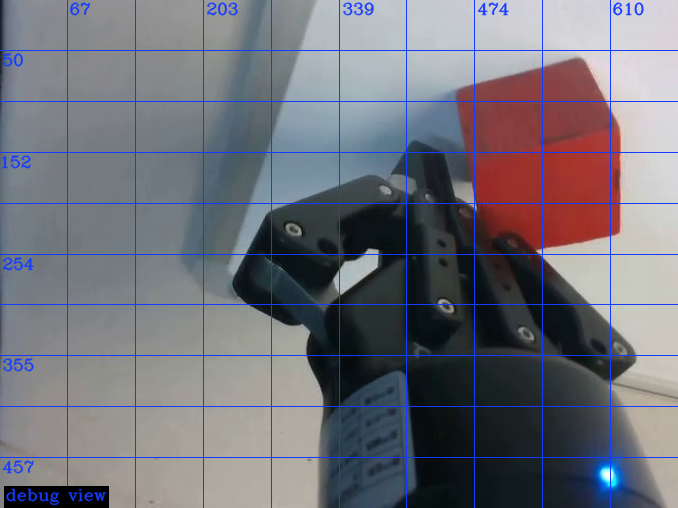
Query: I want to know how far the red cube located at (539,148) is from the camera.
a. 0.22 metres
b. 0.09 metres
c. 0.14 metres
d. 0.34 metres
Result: a.
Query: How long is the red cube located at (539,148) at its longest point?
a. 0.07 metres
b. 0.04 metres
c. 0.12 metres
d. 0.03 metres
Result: a.
